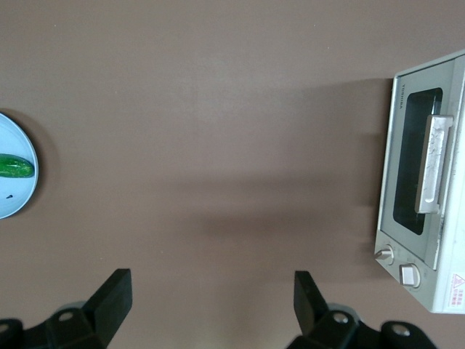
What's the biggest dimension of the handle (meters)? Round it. 0.13 m
